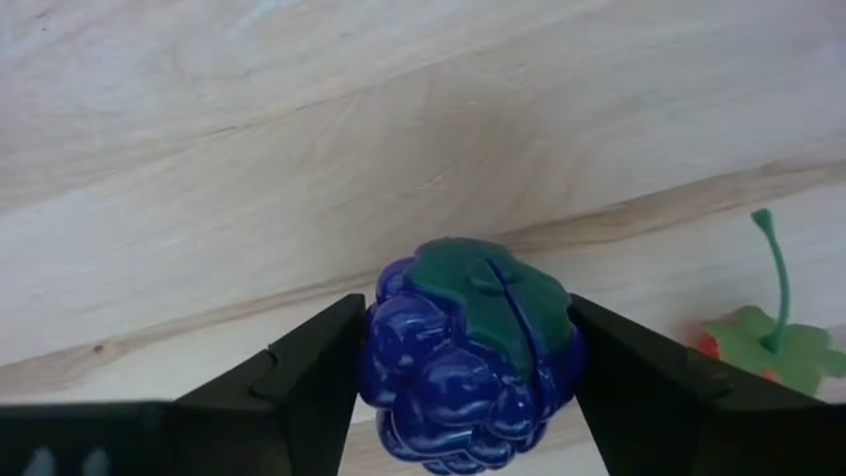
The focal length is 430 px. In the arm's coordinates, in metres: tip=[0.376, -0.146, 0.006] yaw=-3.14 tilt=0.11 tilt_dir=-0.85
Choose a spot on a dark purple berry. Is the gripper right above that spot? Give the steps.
Dark purple berry: at (469, 351)
Going straight down, the gripper lands at: (466, 316)
Error right in the picture ≈ 0.001 m
Error up in the picture ≈ 0.008 m, ignoring height (the point only appears below the landing spot because of the viewpoint)
Picture right, in the arm's axes = (cos(yaw), sin(yaw)) = (cos(-3.14), sin(-3.14)) = (-1.000, -0.002)
Picture up, in the arm's axes = (-sin(yaw), cos(yaw)) = (0.002, -1.000)
Move = error right × picture right + error up × picture up = 0.001 × (-1.000, -0.002) + 0.008 × (0.002, -1.000) = (-0.001, -0.008) m
Target = tip + move = (0.376, -0.146) + (-0.001, -0.008) = (0.375, -0.154) m
Length of the move = √((-0.001)² + (-0.008)²) = 0.008 m
Lined up (within 0.02 m)? 0.008 < 0.02, so yes
